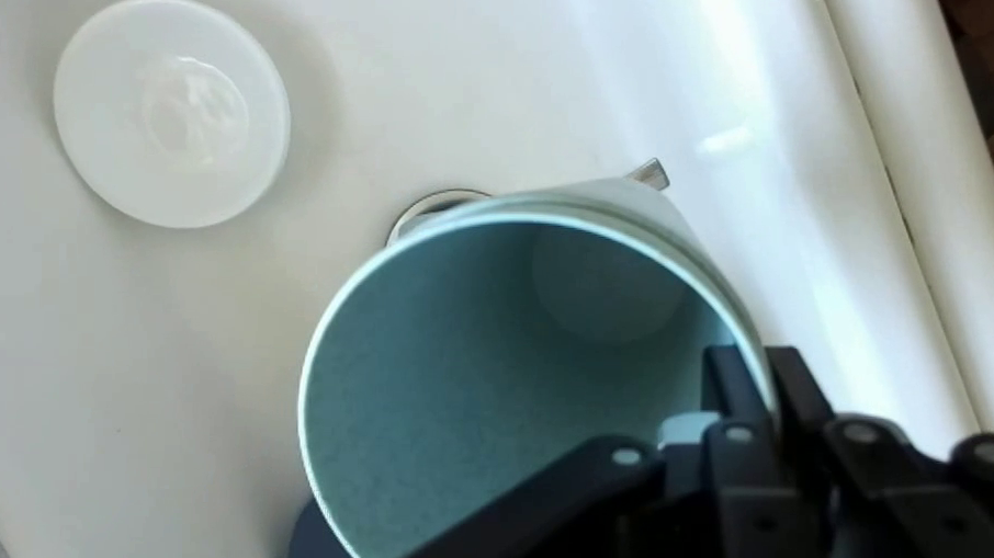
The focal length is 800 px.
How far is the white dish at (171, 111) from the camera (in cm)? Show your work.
True size ≈ 14.0 cm
Edge pixels: (55, 112), (289, 112)
Size in pixels = 289 - 55 = 234 px
Distance from the camera = focal length · true size / size in pixels = 800 · 14.0 / 234 = 47.9 cm
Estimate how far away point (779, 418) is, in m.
0.149
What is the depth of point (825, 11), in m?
0.322
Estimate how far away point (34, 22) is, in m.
0.476
